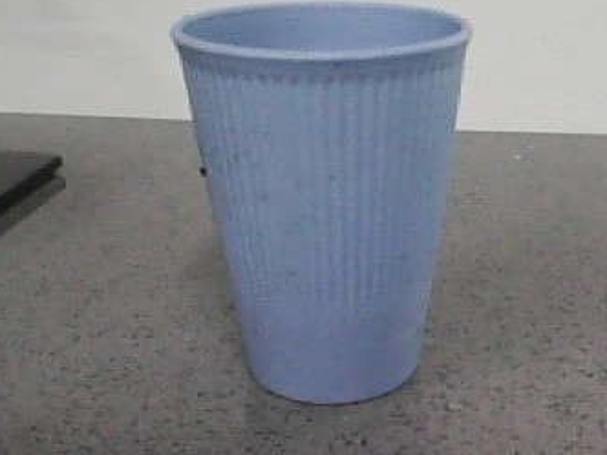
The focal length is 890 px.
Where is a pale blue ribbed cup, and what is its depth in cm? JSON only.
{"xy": [322, 201], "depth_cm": 23.3}
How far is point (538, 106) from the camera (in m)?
0.550
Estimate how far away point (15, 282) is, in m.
0.359
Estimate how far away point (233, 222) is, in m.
0.250
